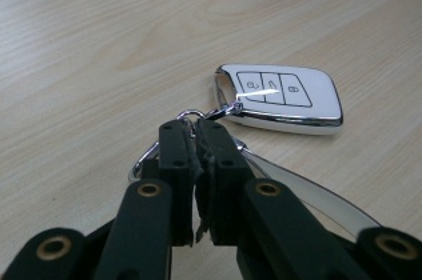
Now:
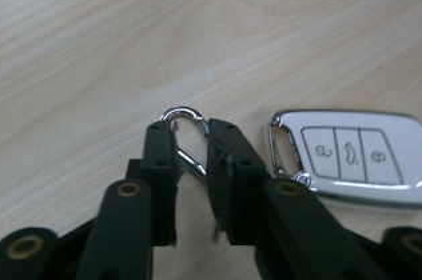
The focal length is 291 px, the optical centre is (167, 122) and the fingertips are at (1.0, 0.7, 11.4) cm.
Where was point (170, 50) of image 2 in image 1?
[141, 46]
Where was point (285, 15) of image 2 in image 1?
[225, 24]
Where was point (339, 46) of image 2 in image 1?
[267, 40]
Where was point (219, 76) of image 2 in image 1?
[179, 60]
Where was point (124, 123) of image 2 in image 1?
[106, 90]
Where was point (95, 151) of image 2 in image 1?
[85, 107]
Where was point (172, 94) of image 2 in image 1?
[144, 71]
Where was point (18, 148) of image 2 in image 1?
[23, 109]
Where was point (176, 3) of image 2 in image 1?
[146, 20]
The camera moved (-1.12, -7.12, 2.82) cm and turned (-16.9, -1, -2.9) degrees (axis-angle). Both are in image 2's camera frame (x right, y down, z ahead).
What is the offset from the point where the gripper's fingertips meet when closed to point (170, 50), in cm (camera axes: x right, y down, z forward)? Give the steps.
Same point in image 1: (141, 46)
Lens distortion: small
Corrected for the turn = (141, 46) rotated by (16.9, 1, 2.9) degrees = (150, -58)
Parallax in y = -58 − 50 = -108 px
Pixels from centre = -58 − 122 = -180 px
Depth = (focal length × move down − pixels from centre × move ahead) ÷ parallax = (291 × (-7.12) − (-180) × 2.82) ÷ (-108) = (-2071.92 − (-507.6)) ÷ (-108) = -1564.32 ÷ (-108) = 14.5 cm
Right of the camera = (x − centre x) × depth ÷ focal length = (170 − 167) × 14.5 ÷ 291 = 0.1 cm
Down from the camera = (y − centre y) × depth ÷ focal length = (50 − 122) × 14.5 ÷ 291 = -3.6 cm
From the fingertips = (right, down, depth) − fingertips = (0.1, -3.6, 14.5) − (1.0, 0.7, 11.4) = (-0.9, -4.3, 3.1) cm
Between the fingers? no
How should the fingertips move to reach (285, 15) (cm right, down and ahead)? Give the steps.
Same point in image 1: (225, 24)
Lens distortion: small
Corrected for the turn = (225, 24) rotated by (16.9, 1, 2.9) degrees = (248, -82)
Parallax in y = -82 − 15 = -97 px
Pixels from centre = -82 − 122 = -204 px
Depth = (focal length × move down − pixels from centre × move ahead) ÷ parallax = (291 × (-7.12) − (-204) × 2.82) ÷ (-97) = (-2071.92 − (-575.28)) ÷ (-97) = -1496.64 ÷ (-97) = 15.4 cm
Right of the camera = (x − centre x) × depth ÷ focal length = (285 − 167) × 15.4 ÷ 291 = 6.2 cm
Down from the camera = (y − centre y) × depth ÷ focal length = (15 − 122) × 15.4 ÷ 291 = -5.7 cm
From the fingertips = (right, down, depth) − fingertips = (6.2, -5.7, 15.4) − (1.0, 0.7, 11.4) = (5.2, -6.4, 4.0) cm
Between the fingers? no
